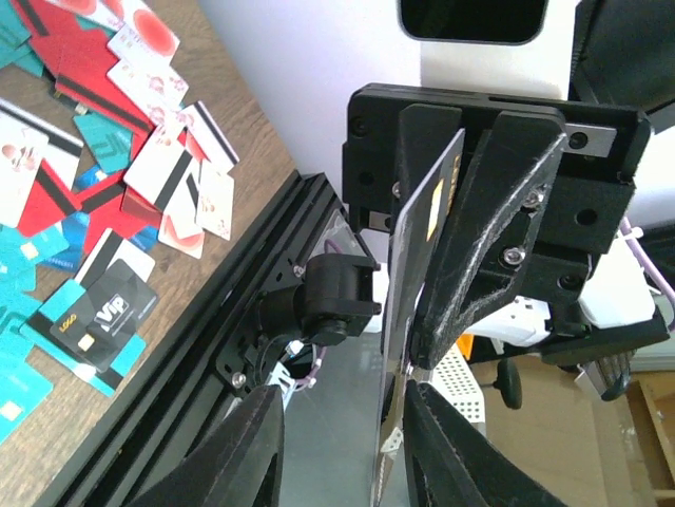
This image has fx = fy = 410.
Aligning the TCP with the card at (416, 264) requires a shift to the right.
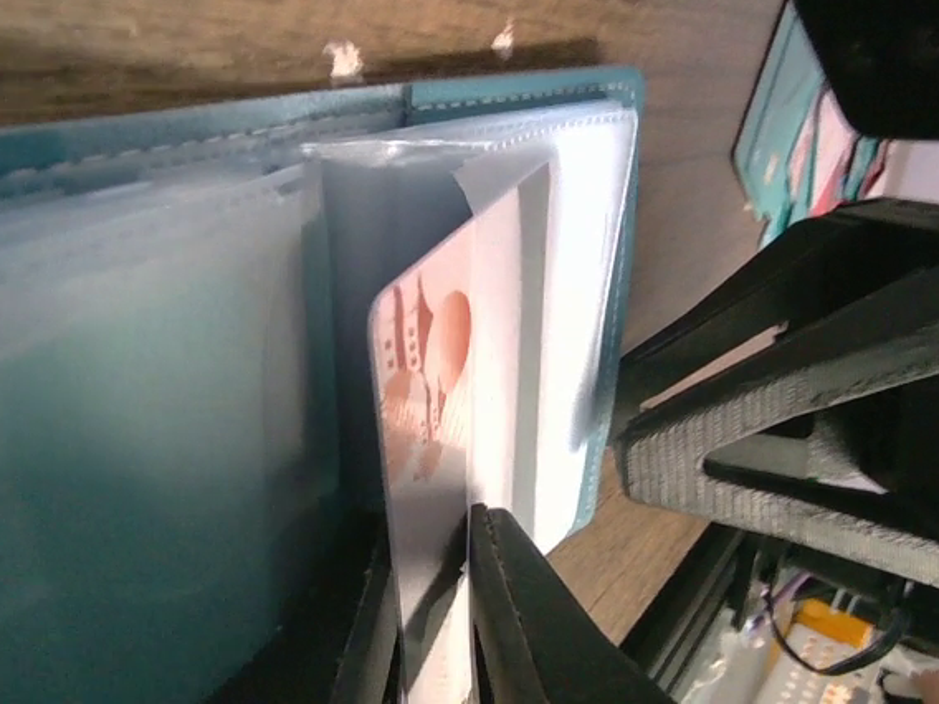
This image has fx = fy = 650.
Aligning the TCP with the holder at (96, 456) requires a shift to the left.
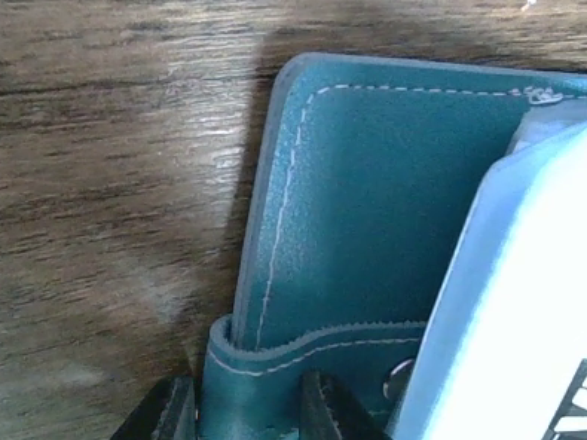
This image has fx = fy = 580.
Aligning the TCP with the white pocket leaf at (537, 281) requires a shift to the right.
